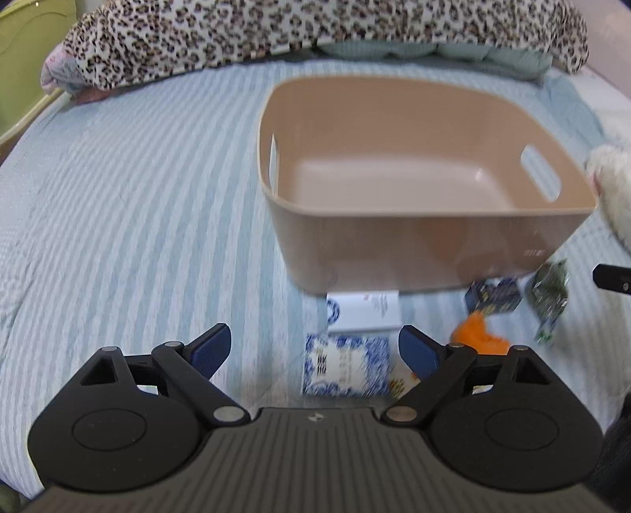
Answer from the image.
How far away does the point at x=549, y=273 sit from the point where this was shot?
I'd say 222 millimeters.
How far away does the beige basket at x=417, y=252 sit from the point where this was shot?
I'd say 184 millimeters.
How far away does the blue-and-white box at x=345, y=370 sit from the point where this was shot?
I'd say 197 millimeters.
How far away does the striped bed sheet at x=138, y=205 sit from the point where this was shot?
I'd say 306 millimeters.
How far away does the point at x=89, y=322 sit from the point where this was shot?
I'd say 226 millimeters.
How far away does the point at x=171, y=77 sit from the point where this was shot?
I'd say 533 millimeters.
